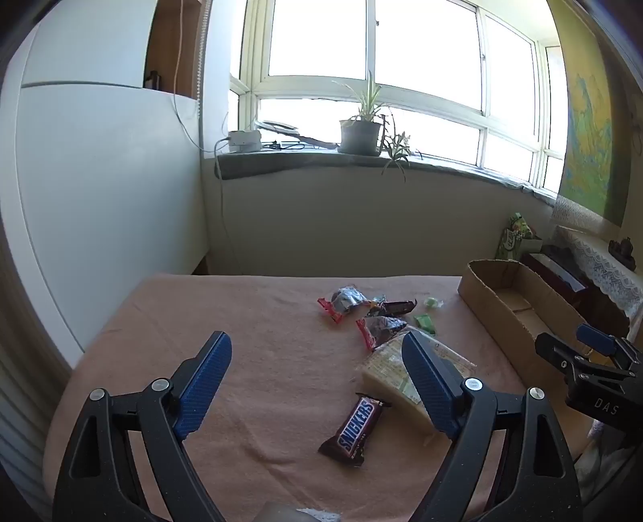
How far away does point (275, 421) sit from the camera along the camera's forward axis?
20.6 centimetres

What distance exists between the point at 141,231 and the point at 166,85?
455 millimetres

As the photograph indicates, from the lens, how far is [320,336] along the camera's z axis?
319 millimetres

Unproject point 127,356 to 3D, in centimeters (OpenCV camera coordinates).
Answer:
(-25.8, 12.2, 24.6)

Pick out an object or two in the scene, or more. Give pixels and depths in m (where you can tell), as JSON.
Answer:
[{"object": "clear-wrapped bread pack", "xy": [392, 376]}, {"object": "red-and-silver packet", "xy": [344, 302], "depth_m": 0.344}, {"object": "green packet", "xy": [425, 323], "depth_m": 0.332}, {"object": "dark brown bar", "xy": [392, 308], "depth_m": 0.321}, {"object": "bench", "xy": [241, 321], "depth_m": 0.335}, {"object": "round green candy", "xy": [432, 302], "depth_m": 0.365}]

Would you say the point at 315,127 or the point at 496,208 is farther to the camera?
the point at 315,127

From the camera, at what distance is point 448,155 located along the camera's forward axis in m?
1.410

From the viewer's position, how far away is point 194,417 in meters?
0.065

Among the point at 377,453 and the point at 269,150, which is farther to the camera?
the point at 269,150

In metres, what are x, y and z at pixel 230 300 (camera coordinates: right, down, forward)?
(-0.137, 0.053, 0.375)

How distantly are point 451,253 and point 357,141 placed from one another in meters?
0.564

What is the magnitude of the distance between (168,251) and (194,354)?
38.0 cm

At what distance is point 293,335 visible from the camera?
1.045 feet

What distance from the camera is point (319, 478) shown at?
0.156 meters

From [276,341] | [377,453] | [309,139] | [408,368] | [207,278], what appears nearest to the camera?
[408,368]

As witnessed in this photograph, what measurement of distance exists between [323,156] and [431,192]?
0.390 m

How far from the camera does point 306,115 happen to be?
128.3 cm

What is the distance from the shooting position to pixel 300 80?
1.145 metres
